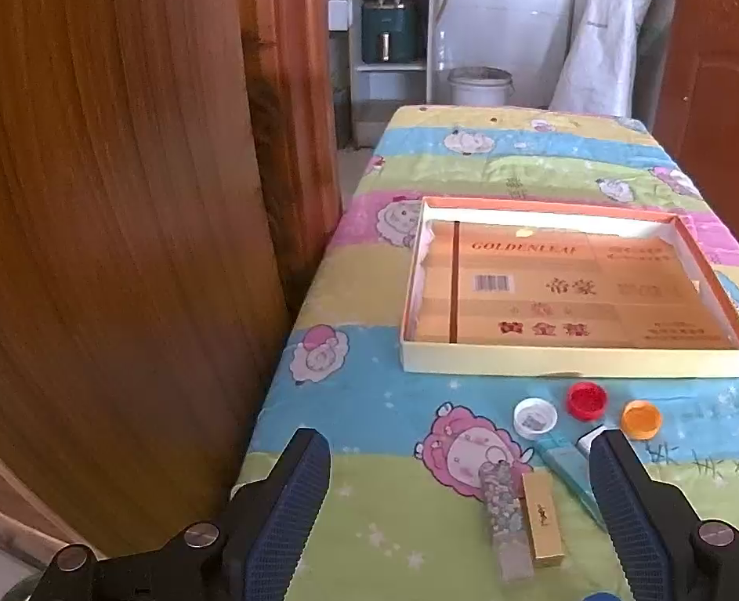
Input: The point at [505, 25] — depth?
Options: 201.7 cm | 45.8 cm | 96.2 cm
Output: 201.7 cm
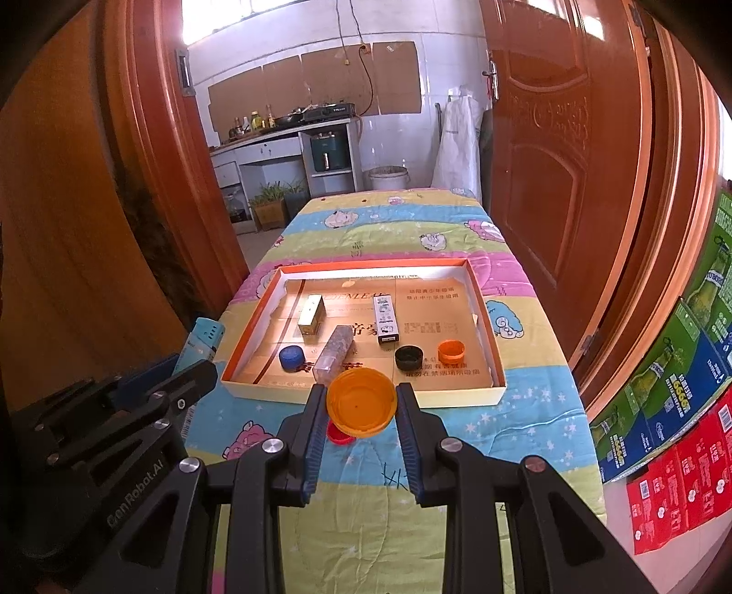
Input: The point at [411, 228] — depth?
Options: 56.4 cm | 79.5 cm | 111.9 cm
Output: 56.4 cm
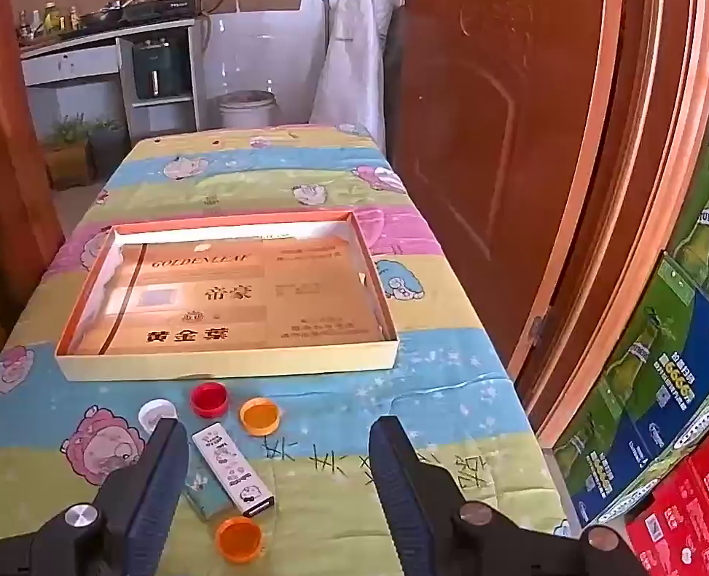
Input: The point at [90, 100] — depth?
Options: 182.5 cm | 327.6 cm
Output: 182.5 cm
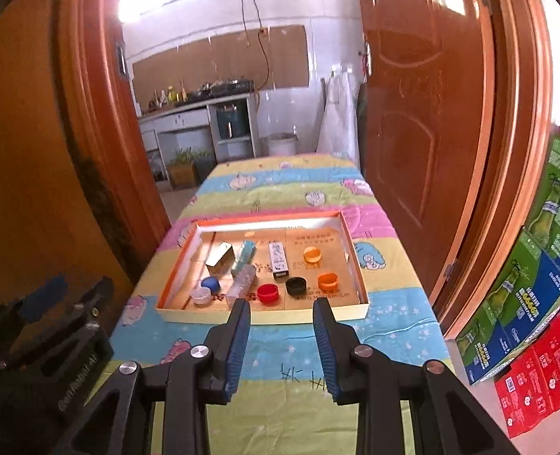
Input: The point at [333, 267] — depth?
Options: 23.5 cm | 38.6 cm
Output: 38.6 cm
